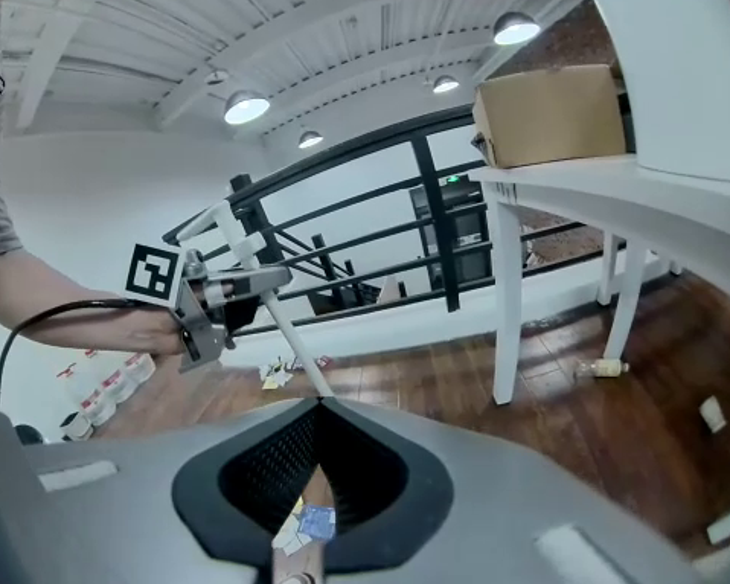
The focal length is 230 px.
In the depth comparison of the spot at pixel column 279, row 115 and the spot at pixel column 439, row 101, the closer one is the spot at pixel column 279, row 115.
Comparing the spot at pixel column 339, row 221 and the spot at pixel column 279, row 177, the smaller distance from the camera belongs to the spot at pixel column 279, row 177.
The spot at pixel column 345, row 118 is at a depth of 4.9 meters.
Along the camera's viewing axis, the spot at pixel column 358, row 176 is 5.5 meters out.
The vector from the spot at pixel column 339, row 221 to the spot at pixel column 279, row 177 has a length of 5.2 meters.
The z-distance from the camera to the spot at pixel column 282, row 368 is 1.2 meters.
